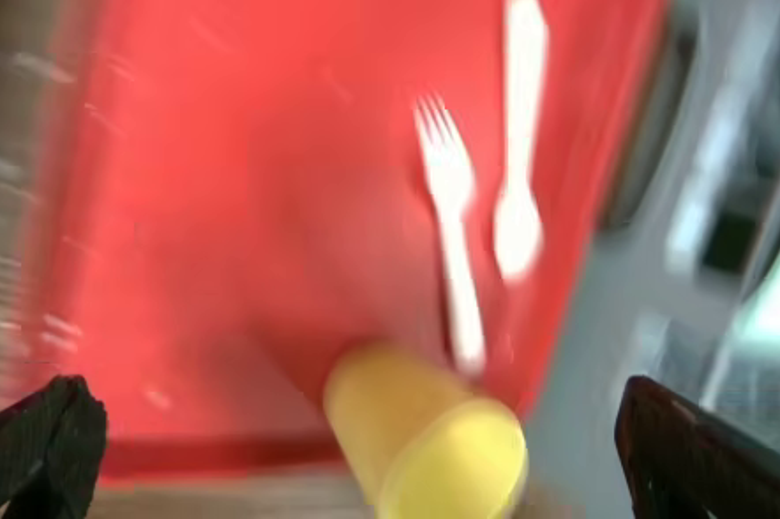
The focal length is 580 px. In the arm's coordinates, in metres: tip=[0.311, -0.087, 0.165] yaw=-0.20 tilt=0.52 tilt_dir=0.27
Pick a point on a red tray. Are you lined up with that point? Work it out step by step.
Red tray: pixel (302, 6)
Going straight down, the gripper lands at: (175, 197)
Offset right in the picture ≈ 0.059 m
Offset up in the picture ≈ 0.082 m
Picture right, in the arm's axes = (cos(yaw), sin(yaw)) = (cos(-0.20), sin(-0.20)) = (0.980, -0.199)
Picture up, in the arm's axes = (-sin(yaw), cos(yaw)) = (0.199, 0.980)
Move = offset right × picture right + offset up × picture up = 0.059 × (0.980, -0.199) + 0.082 × (0.199, 0.980) = (0.074, 0.069) m
Goal = tip + move = (0.311, -0.087) + (0.074, 0.069) = (0.385, -0.018) m
Length of the move = √(0.074² + 0.069²) = 0.101 m
Lined up (within 0.02 m)? 0.101 ≥ 0.02, so no
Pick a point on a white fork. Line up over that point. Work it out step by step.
White fork: pixel (449, 166)
Going straight down, the gripper lands at: (175, 197)
Offset right in the picture ≈ 0.138 m
Offset up in the picture ≈ 0.005 m
Picture right, in the arm's axes = (cos(yaw), sin(yaw)) = (cos(-0.20), sin(-0.20)) = (0.980, -0.199)
Picture up, in the arm's axes = (-sin(yaw), cos(yaw)) = (0.199, 0.980)
Move = offset right × picture right + offset up × picture up = 0.138 × (0.980, -0.199) + 0.005 × (0.199, 0.980) = (0.136, -0.023) m
Goal = tip + move = (0.311, -0.087) + (0.136, -0.023) = (0.447, -0.110) m
Length of the move = √(0.136² + (-0.023)²) = 0.138 m
Lined up before moving (within 0.02 m)? 0.138 ≥ 0.02, so no
